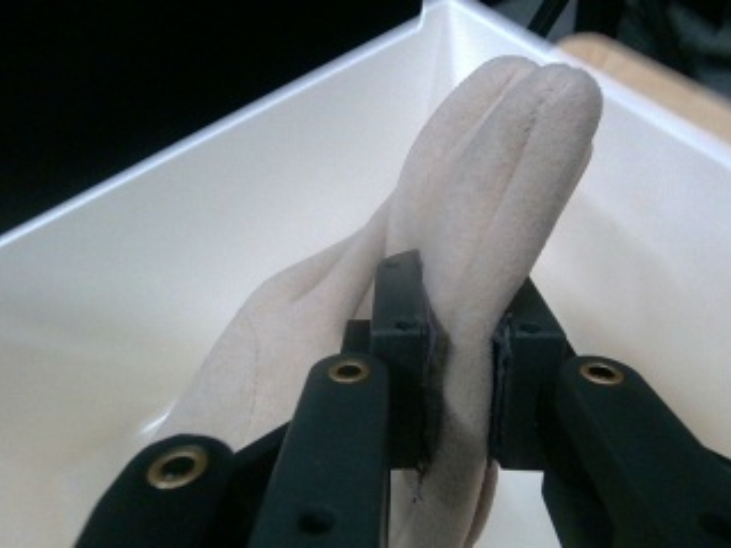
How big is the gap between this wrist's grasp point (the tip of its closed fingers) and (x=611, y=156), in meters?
0.099

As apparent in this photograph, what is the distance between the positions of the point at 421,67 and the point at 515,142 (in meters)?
0.154

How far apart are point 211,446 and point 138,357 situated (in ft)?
0.679

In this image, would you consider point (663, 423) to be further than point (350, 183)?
No

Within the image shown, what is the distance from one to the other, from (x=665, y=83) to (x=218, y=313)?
35.5 centimetres

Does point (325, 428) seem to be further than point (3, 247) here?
No

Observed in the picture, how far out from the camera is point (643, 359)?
21.3cm

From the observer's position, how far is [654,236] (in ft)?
0.549

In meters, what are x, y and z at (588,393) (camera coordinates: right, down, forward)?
(0.030, 0.016, 0.065)

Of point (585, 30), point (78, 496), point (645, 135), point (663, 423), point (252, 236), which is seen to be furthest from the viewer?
point (585, 30)

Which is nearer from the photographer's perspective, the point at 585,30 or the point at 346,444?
the point at 346,444

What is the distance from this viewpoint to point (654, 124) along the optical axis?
0.141 meters

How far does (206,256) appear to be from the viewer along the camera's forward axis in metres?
0.229

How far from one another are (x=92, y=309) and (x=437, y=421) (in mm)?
183

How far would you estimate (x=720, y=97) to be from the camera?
1.144 m

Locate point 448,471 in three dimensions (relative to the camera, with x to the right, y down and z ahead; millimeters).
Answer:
(15, 35, 86)

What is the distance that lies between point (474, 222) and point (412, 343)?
0.081 feet

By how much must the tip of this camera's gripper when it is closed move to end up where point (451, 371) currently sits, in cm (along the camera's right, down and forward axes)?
(-0.1, 1.0, -2.7)

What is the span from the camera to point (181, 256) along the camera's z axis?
222mm

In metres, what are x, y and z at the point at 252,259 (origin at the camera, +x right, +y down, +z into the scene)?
(-0.054, -0.007, 0.244)

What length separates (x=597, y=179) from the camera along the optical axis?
178mm

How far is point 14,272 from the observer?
18.9 cm

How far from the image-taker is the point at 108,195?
18.8 cm

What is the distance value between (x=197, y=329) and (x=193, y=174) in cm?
9.1

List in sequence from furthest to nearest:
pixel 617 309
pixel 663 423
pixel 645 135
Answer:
pixel 617 309, pixel 645 135, pixel 663 423

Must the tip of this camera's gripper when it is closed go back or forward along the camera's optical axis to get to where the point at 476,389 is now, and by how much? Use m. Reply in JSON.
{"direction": "back", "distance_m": 0.029}

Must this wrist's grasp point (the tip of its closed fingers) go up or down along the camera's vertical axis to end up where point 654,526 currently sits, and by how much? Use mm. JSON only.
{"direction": "down", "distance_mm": 18}
